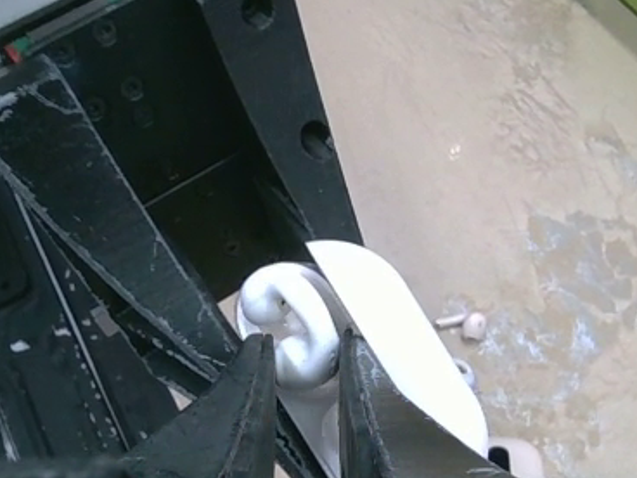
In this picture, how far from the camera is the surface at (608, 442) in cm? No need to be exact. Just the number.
39
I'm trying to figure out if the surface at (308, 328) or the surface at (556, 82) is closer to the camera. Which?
surface at (308, 328)
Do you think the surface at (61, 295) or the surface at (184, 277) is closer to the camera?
surface at (184, 277)
